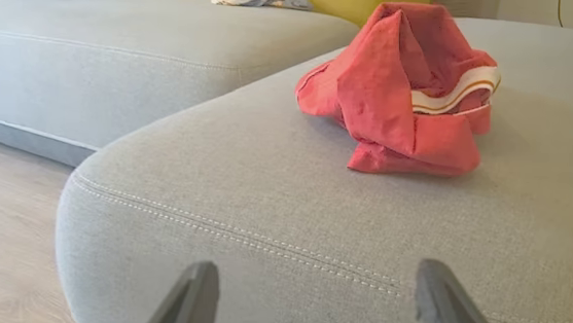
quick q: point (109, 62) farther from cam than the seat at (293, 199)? Yes
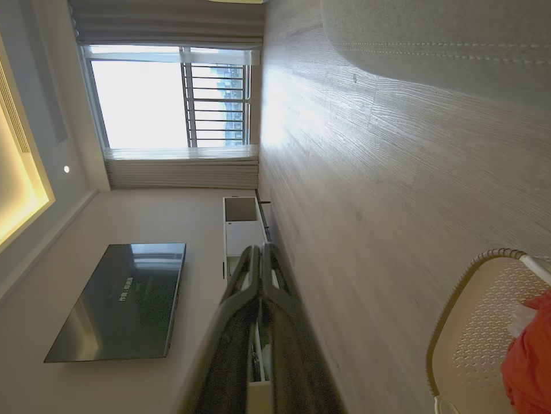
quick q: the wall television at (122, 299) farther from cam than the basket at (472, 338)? Yes
